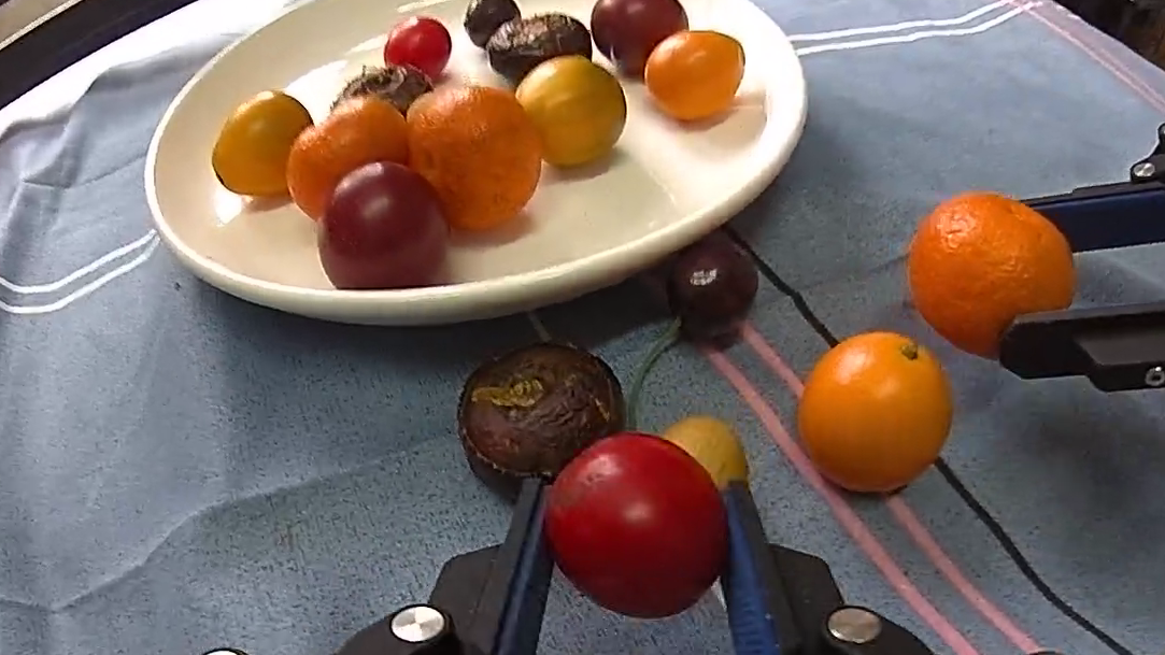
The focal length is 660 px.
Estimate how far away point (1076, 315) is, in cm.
12.3
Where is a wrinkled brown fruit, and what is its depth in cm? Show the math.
Location: (541, 412)
Opposite edges: (461, 441), (618, 380)
Apparent size = √((618 - 461)² + (441 - 380)²) = 168 px
Real size ≈ 3.9 cm
Distance = focal length · real size / apparent size = 660 · 3.9 / 168 = 15.3 cm
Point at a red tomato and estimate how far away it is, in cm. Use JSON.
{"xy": [638, 525], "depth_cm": 9.8}
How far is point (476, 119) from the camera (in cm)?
18.0
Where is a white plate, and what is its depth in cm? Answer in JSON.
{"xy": [471, 299], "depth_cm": 15.2}
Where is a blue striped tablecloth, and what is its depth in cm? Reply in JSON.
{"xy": [105, 493], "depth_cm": 14.4}
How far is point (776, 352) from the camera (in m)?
0.19
